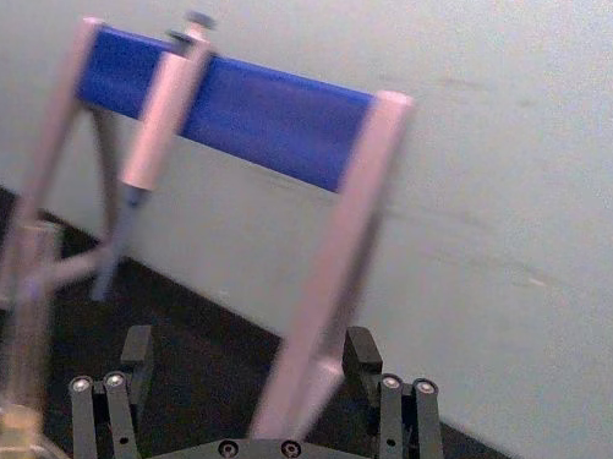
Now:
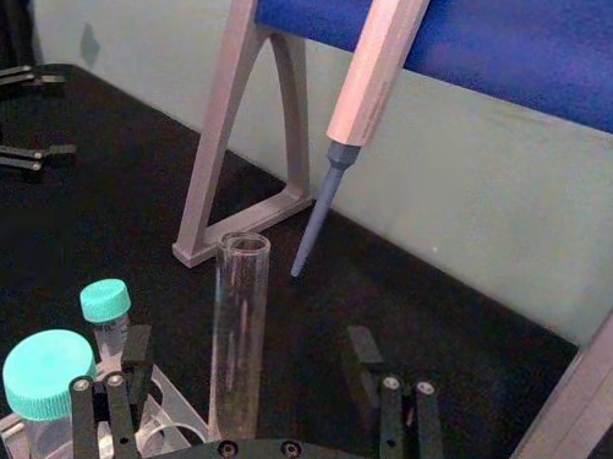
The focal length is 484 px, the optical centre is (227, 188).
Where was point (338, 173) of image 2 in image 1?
[133, 212]
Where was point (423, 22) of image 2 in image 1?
[193, 105]
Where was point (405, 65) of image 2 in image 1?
[182, 134]
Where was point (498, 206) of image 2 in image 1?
[264, 254]
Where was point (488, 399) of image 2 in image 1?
[252, 402]
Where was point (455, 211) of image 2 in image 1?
[235, 260]
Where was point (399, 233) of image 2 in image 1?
[195, 283]
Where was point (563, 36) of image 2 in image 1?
[272, 119]
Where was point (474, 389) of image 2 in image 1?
[242, 396]
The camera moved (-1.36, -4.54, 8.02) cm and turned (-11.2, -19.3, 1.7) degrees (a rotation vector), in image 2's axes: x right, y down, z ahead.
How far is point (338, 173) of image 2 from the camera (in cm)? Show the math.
Match in image 1: (133, 212)
Lens distortion: small
With the camera's turn undone = (133, 212) rotated by (11.2, 19.3, -1.7) degrees = (297, 116)
Disparity in y = 116 - 173 = -57 px
Pixels from centre = 116 - 188 = -72 px
Depth = (focal length * move down - pixels from centre * move ahead) / disparity = (484 * (-4.54) - (-72) * 8.02) / (-57) = (-2197.36 - (-577.44)) / (-57) = -1619.92 / (-57) = 28.4 cm
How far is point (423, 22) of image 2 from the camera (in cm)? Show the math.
Match in image 1: (193, 105)
Lens distortion: small
With the camera's turn undone = (193, 105) rotated by (11.2, 19.3, -1.7) degrees = (358, -4)
Disparity in x = 358 - 423 = -65 px
Pixels from centre = 358 - 227 = 131 px
Depth = (focal length * move right - pixels from centre * move ahead) / disparity = (484 * (-1.36) - 131 * 8.02) / (-65) = (-658.24 - 1050.62) / (-65) = -1708.86 / (-65) = 26.3 cm
